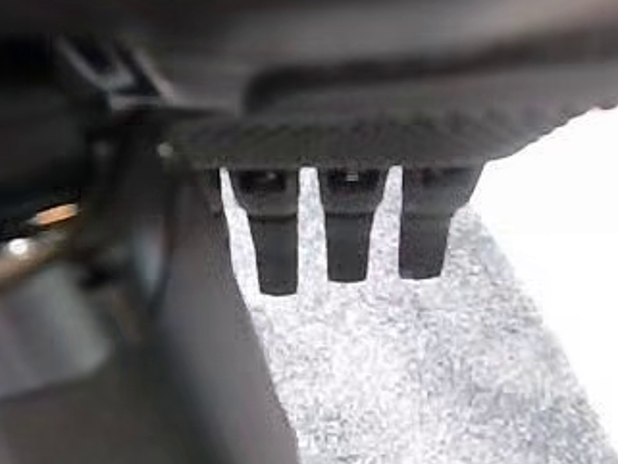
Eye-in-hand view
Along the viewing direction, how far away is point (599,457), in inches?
19.7 inches
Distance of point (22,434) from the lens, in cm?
5.5 centimeters
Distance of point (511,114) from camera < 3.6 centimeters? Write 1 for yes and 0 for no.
0
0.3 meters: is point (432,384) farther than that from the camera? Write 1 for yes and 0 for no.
1
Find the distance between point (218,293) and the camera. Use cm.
6.9 centimeters
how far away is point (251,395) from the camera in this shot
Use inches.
2.9 inches
